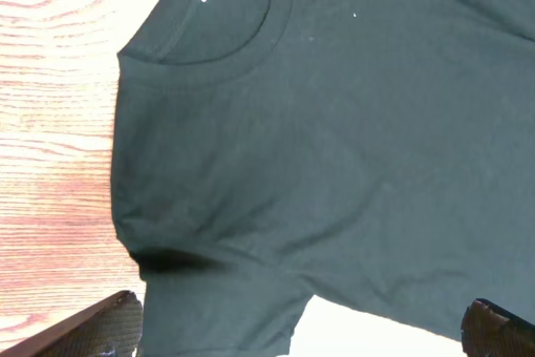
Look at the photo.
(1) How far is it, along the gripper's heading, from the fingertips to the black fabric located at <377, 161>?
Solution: Around 26.3 cm
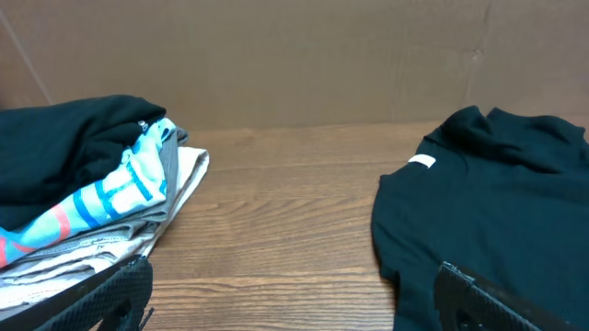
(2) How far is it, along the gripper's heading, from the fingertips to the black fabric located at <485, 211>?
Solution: Around 23.3 cm
